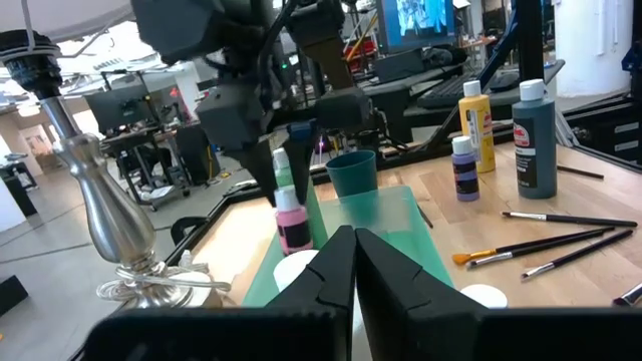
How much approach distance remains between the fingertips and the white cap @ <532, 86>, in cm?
35.6 centimeters.

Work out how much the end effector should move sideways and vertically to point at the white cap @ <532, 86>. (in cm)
26.9 centimeters to the right and 3.1 centimeters up.

